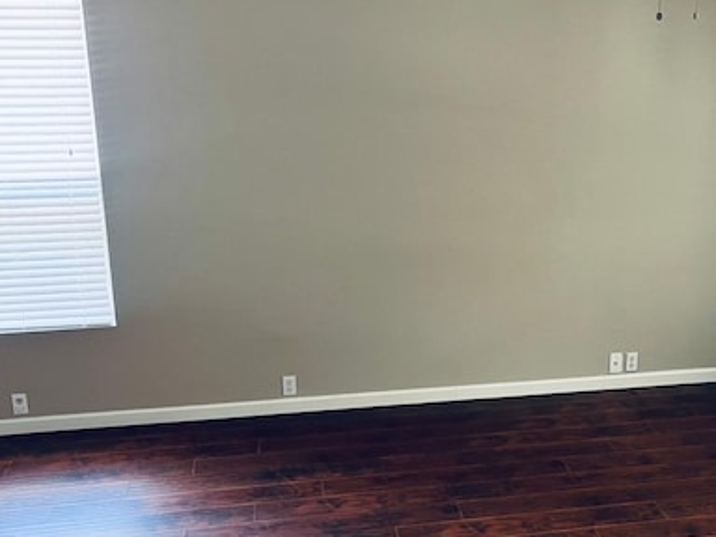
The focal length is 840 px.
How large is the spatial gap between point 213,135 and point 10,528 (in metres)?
1.95

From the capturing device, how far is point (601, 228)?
4.45 m

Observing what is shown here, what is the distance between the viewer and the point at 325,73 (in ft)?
13.5

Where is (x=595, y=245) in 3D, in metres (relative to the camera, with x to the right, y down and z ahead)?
(1.30, -0.13, 4.48)

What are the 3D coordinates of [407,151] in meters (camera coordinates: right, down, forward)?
(0.26, -0.60, 4.27)

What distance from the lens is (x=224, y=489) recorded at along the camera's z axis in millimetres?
3922

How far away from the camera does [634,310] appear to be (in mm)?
4606

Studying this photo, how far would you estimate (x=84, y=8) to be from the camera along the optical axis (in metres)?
3.98

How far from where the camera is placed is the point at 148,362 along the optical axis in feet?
14.7

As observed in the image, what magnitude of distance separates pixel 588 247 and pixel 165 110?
90.5 inches

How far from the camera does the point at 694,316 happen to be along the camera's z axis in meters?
4.64

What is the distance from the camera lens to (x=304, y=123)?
419cm

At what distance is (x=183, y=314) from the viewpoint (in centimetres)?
442

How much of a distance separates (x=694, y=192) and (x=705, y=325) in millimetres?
795

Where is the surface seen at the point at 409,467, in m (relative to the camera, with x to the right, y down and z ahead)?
(0.25, 0.95, 4.03)

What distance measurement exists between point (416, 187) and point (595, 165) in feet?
3.19

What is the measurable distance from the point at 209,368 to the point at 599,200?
2258 mm

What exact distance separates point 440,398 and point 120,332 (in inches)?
68.2
